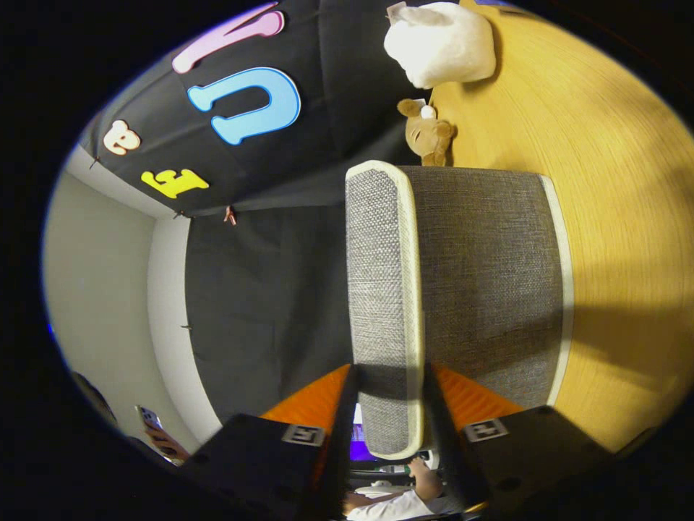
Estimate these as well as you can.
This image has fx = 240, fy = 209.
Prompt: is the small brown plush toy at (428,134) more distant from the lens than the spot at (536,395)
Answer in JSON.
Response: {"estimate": true}

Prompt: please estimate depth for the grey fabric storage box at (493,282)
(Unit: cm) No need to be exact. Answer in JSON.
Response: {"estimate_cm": 13}

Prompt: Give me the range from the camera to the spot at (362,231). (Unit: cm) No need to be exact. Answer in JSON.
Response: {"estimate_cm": 13}

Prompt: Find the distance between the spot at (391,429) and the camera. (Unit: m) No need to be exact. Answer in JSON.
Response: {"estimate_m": 0.11}

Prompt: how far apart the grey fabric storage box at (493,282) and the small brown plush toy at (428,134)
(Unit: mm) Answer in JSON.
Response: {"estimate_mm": 368}

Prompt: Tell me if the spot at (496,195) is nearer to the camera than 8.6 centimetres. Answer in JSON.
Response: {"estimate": false}

